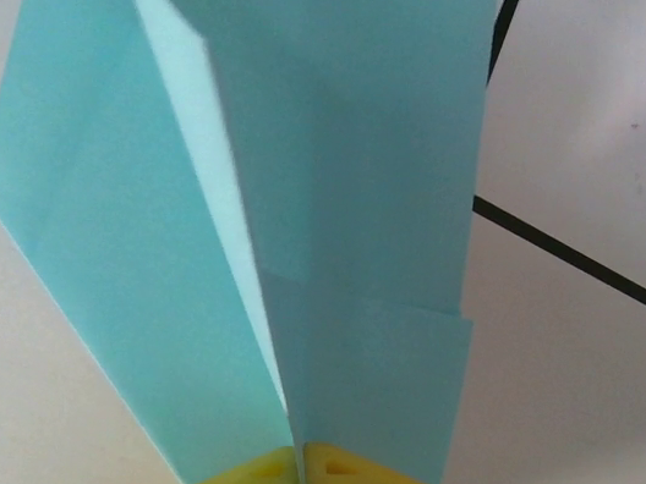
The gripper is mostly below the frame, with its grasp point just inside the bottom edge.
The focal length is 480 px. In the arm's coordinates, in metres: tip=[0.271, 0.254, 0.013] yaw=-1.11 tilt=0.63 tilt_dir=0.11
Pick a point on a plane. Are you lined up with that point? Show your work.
Plane: pixel (329, 216)
Where the gripper would land if lowered vertically: (297, 468)
Error right in the image: about 0.007 m
Error up in the image: about 0.050 m
Image right, in the arm's axes = (cos(yaw), sin(yaw)) = (cos(-1.11), sin(-1.11)) = (0.445, -0.896)
Image up, in the arm's axes = (-sin(yaw), cos(yaw)) = (0.896, 0.445)
Move = error right * image right + error up * image up = 0.007 * (0.445, -0.896) + 0.050 * (0.896, 0.445) = (0.048, 0.016) m
Target = tip + move = (0.271, 0.254) + (0.048, 0.016) = (0.319, 0.270) m
Distance to move = sqrt(0.048^2 + 0.016^2) = 0.051 m
Lined up (within 0.02 m)? 0.051 >= 0.02, so no
